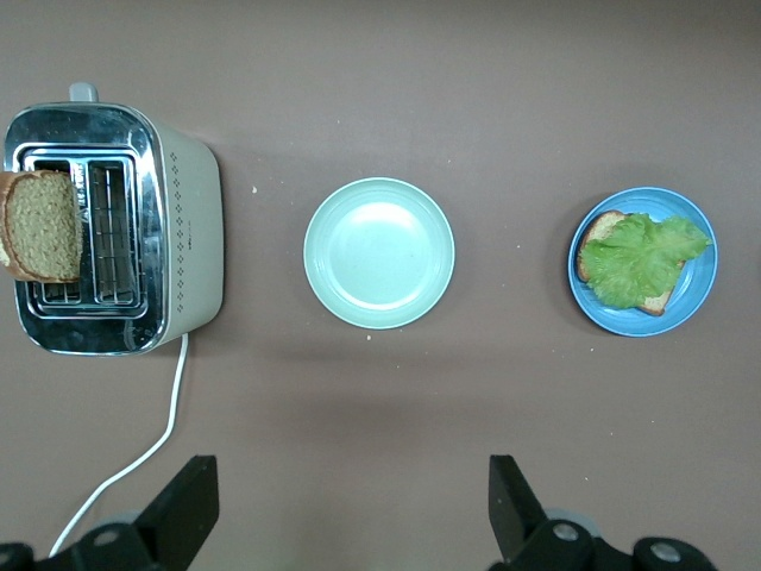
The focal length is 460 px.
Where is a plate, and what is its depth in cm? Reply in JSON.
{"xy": [697, 296], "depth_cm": 60.9}
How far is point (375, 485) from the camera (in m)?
0.671
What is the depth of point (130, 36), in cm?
59.8
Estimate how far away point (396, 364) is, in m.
0.648
